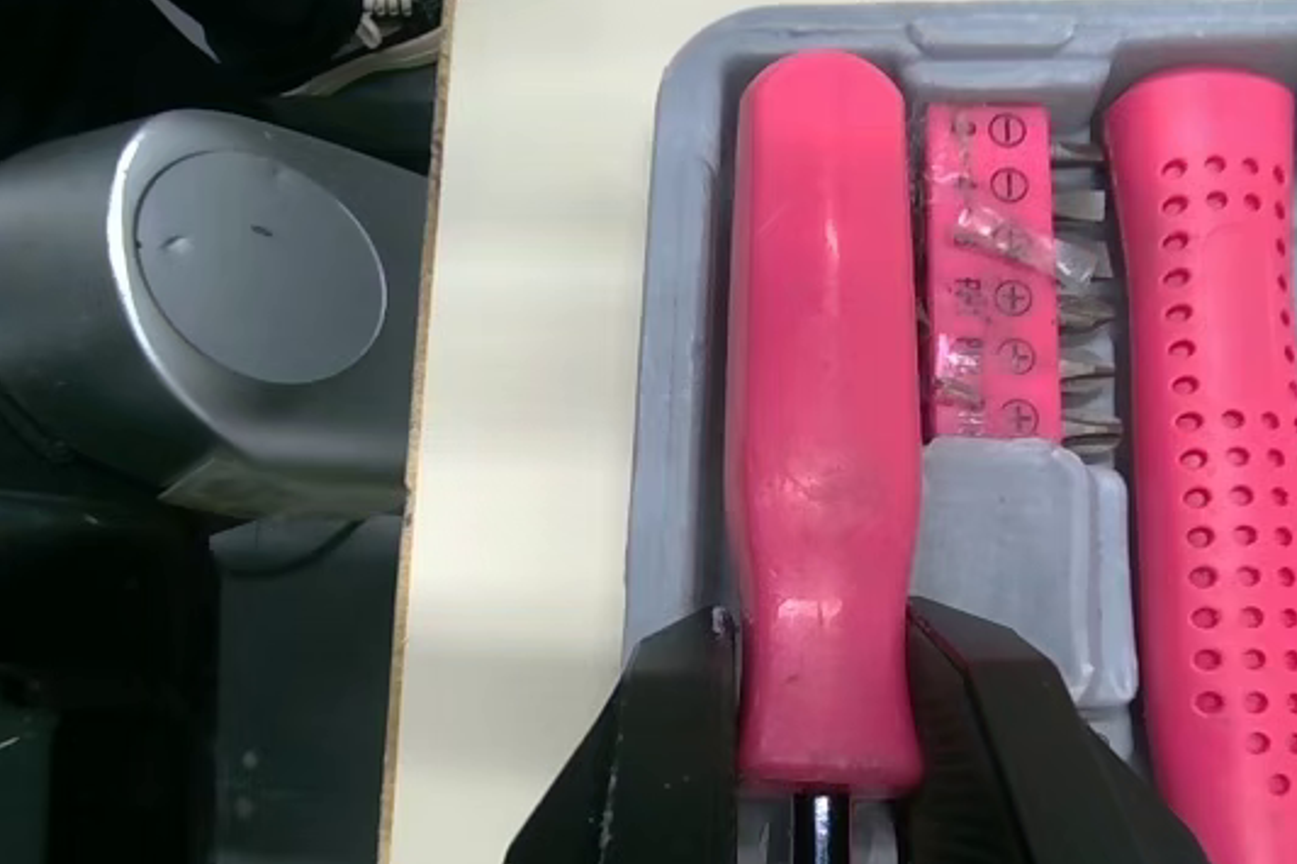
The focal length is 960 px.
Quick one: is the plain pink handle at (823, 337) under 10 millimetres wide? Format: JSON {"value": false}
